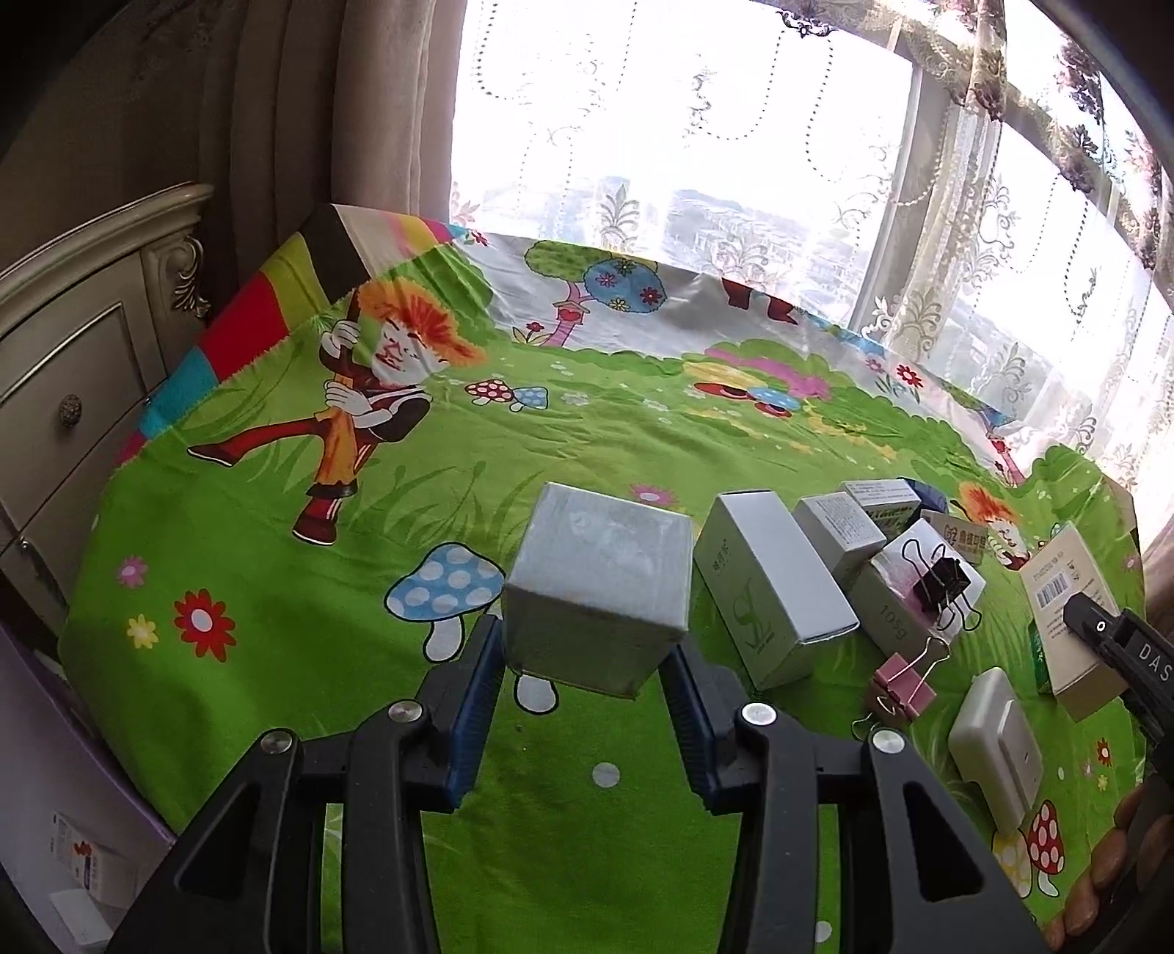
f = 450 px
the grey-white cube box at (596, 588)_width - 0.039 m
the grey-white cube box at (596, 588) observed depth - 0.094 m
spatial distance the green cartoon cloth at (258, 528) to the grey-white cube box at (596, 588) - 0.191 m
